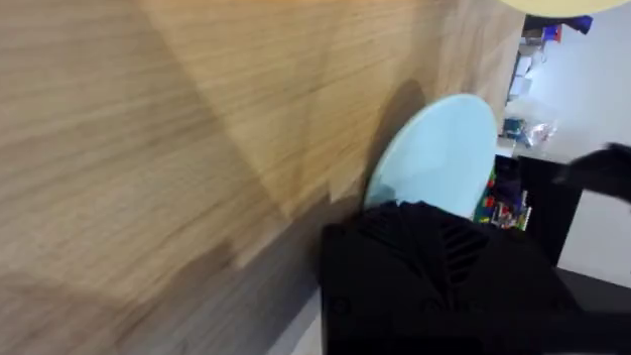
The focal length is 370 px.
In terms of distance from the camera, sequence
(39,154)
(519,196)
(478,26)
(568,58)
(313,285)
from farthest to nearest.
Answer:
1. (568,58)
2. (519,196)
3. (478,26)
4. (313,285)
5. (39,154)

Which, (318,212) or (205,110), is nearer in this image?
(205,110)

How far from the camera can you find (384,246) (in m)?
0.151

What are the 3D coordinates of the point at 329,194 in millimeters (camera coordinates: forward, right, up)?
(159, 6, -7)

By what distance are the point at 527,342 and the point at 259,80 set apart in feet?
0.346

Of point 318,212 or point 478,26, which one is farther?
point 478,26

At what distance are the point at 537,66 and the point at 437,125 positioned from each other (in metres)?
2.378

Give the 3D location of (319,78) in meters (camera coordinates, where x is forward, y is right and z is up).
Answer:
(0.130, 0.001, 0.035)

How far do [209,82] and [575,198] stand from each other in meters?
2.494

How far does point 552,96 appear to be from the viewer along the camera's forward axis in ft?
7.019

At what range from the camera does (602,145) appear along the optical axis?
2045 mm

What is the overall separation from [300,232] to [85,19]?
101 mm

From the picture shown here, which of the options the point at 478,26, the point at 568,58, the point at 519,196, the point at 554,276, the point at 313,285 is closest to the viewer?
the point at 554,276

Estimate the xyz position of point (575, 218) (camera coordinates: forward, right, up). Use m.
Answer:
(2.165, 1.525, -0.240)

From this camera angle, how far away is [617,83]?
1953 mm

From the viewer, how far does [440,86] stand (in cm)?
28.4

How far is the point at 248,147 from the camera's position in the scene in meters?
0.106

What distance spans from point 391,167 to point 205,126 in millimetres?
123

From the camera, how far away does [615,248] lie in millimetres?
2092

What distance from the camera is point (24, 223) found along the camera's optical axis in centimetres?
6.1

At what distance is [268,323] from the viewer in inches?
5.49

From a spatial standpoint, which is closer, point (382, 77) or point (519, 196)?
point (382, 77)

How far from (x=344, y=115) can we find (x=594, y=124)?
8.046 feet
